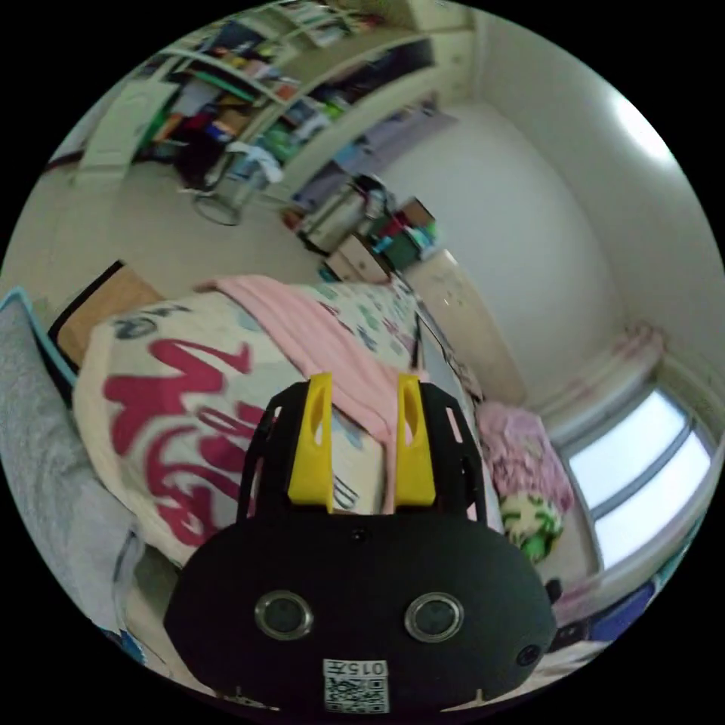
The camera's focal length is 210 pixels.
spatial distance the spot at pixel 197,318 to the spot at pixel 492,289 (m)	3.39
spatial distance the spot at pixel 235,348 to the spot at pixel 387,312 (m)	1.08
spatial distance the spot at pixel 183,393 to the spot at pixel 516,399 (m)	4.08
